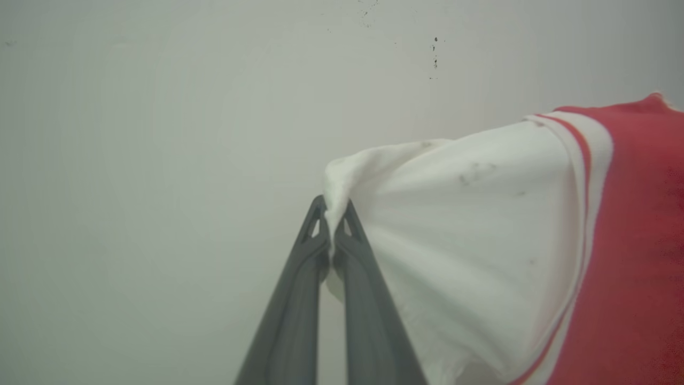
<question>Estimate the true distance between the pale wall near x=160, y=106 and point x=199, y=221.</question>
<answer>7.1in.</answer>
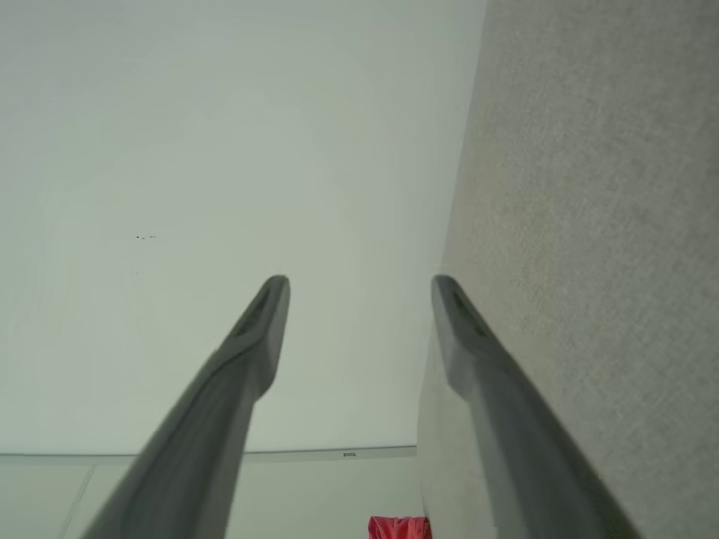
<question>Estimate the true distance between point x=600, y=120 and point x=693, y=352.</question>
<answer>4.3in.</answer>
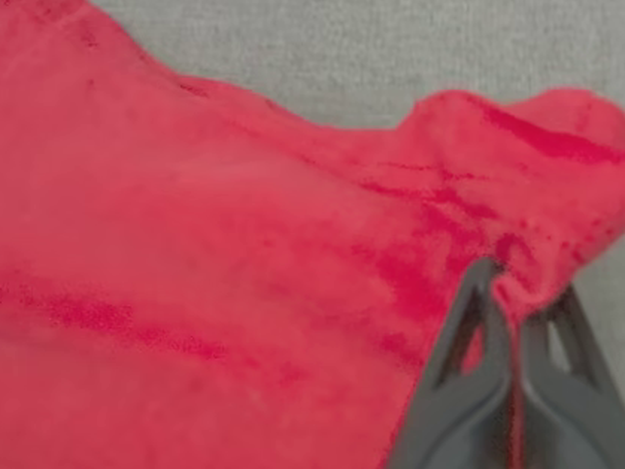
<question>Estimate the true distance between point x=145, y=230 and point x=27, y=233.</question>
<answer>1.3in.</answer>
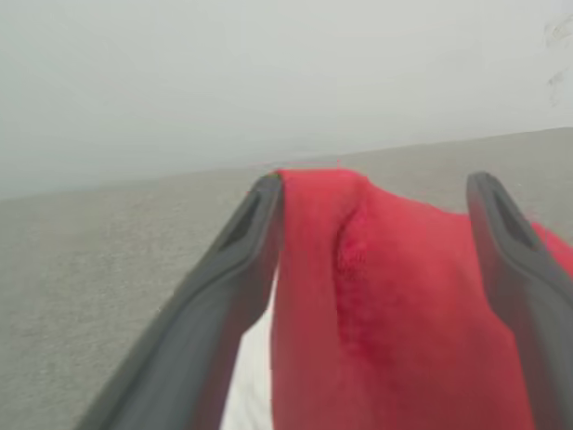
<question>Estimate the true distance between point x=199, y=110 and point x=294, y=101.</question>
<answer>4.8in.</answer>
